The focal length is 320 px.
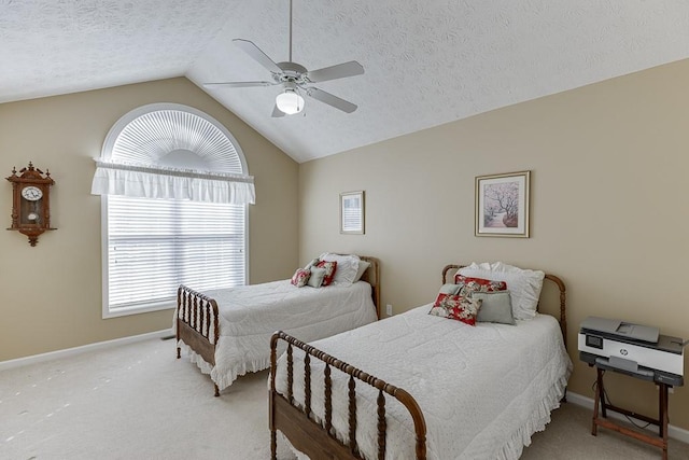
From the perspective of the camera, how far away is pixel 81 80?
345cm

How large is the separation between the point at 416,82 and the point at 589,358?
2.76 m

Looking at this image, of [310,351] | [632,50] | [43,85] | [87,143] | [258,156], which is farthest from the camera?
[258,156]

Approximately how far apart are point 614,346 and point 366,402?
1.86 meters

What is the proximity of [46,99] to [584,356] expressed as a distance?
5.72 metres

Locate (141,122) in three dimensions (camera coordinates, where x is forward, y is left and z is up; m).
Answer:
(4.21, 2.66, 1.41)

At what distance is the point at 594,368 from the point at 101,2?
4.74m

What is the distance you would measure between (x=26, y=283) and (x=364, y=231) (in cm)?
396

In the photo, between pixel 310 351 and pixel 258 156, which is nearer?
pixel 310 351

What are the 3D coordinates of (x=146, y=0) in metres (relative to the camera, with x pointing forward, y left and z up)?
(2.43, 1.50, 1.74)

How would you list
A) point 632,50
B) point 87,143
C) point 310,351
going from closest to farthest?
point 310,351 < point 632,50 < point 87,143

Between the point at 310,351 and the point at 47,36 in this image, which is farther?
the point at 47,36

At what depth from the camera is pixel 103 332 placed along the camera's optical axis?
13.1 ft

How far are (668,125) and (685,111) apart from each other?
0.12m

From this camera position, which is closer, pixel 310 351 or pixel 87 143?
pixel 310 351

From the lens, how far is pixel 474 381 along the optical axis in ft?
5.63

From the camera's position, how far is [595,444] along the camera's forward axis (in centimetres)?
228

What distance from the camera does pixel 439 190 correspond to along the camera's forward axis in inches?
145

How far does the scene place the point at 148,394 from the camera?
292cm

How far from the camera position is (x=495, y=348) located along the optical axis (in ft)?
6.90

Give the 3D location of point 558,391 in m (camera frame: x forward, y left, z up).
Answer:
(2.49, -1.66, -1.25)

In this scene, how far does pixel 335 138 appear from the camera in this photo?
182 inches

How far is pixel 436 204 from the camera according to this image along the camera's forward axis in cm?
371
